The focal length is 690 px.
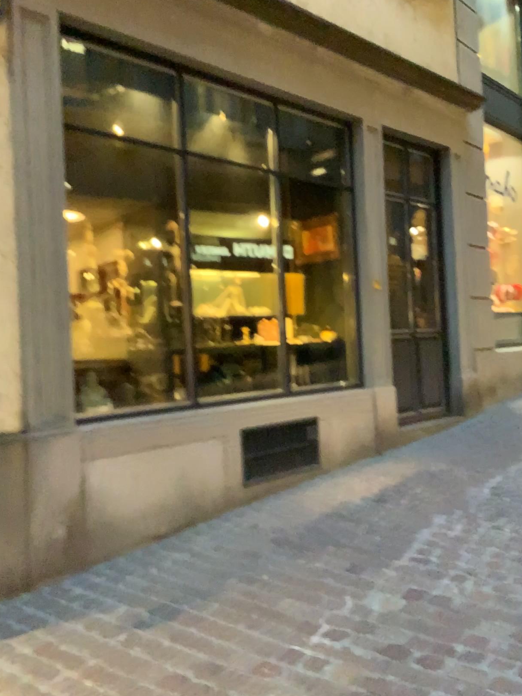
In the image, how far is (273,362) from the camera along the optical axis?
460 centimetres

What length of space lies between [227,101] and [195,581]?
2.88 metres

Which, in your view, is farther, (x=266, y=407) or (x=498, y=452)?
(x=498, y=452)

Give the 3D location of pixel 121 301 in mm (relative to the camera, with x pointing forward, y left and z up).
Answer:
(4132, 840, 281)

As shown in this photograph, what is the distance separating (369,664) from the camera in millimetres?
2297

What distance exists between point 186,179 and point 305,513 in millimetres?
2023

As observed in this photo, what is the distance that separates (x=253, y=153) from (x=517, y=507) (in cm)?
259

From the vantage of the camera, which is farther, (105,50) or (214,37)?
(214,37)

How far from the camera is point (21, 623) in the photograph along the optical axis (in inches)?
110

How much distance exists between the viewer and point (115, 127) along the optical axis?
4.14 metres

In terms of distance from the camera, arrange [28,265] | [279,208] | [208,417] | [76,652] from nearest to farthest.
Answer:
[76,652] < [28,265] < [208,417] < [279,208]

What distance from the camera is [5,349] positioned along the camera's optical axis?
305 centimetres

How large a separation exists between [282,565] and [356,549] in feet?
1.25

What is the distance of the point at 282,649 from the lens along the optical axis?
242 cm

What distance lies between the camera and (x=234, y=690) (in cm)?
221

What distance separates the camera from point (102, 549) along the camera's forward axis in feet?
11.0

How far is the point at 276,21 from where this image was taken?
14.3ft

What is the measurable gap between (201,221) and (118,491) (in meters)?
1.62

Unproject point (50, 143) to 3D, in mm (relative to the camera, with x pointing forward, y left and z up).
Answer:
(3206, 993, 966)

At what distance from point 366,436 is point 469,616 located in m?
2.39

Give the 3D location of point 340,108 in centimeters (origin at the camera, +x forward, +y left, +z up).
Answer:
(495, -58, 173)

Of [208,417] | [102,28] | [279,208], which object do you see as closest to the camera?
[102,28]

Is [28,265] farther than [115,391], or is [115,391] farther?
[115,391]
